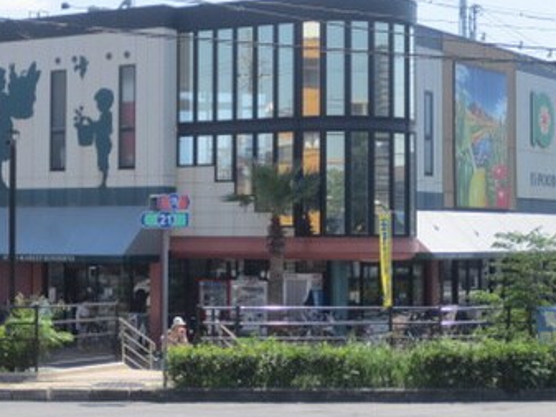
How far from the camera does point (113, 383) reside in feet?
76.8

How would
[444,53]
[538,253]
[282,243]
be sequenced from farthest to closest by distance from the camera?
1. [444,53]
2. [282,243]
3. [538,253]

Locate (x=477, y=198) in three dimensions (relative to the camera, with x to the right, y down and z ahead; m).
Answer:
(6.38, -0.32, 43.82)

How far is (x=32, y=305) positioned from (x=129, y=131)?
13.3 metres

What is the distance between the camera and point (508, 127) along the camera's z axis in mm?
46089

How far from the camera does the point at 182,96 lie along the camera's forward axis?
126 feet

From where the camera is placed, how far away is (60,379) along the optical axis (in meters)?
24.2

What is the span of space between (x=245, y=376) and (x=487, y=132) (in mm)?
23874

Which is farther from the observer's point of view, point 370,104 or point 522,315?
point 370,104

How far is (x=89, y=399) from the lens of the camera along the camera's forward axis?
22104mm

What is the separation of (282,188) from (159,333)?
5520 mm

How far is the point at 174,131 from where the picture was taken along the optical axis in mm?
38369

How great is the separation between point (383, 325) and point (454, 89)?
55.6 feet

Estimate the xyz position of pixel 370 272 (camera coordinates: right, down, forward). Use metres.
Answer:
(2.62, 1.83, 38.83)

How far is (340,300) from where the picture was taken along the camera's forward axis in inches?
1492

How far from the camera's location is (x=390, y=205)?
3710 cm

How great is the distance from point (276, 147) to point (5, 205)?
8.87 meters

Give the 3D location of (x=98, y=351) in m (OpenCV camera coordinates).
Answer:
(-4.00, 3.20, 30.04)

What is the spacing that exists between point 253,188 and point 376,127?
3.86 m

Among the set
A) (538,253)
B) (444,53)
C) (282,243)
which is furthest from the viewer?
(444,53)

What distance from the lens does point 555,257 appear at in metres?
25.6

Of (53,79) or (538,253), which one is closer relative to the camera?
(538,253)

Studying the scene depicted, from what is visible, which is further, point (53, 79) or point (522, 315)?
point (53, 79)
